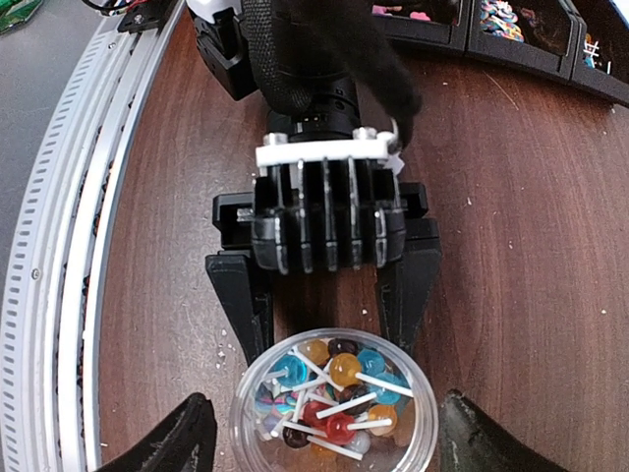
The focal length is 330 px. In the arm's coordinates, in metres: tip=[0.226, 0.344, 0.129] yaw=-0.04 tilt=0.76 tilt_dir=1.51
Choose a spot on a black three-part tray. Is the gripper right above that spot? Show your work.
Black three-part tray: pixel (551, 53)
Going straight down, the gripper lands at: (323, 394)
Gap right in the picture ≈ 0.233 m
Gap up in the picture ≈ 0.265 m
Picture right, in the arm's axes = (cos(yaw), sin(yaw)) = (cos(-0.04), sin(-0.04)) = (0.999, -0.040)
Picture up, in the arm's axes = (-sin(yaw), cos(yaw)) = (0.040, 0.999)
Move = gap right × picture right + gap up × picture up = 0.233 × (0.999, -0.040) + 0.265 × (0.040, 0.999) = (0.243, 0.255) m
Goal = tip + move = (0.226, 0.344) + (0.243, 0.255) = (0.469, 0.599) m
Length of the move = √(0.243² + 0.255²) = 0.352 m
Lined up (within 0.02 m)? 0.352 ≥ 0.02, so no
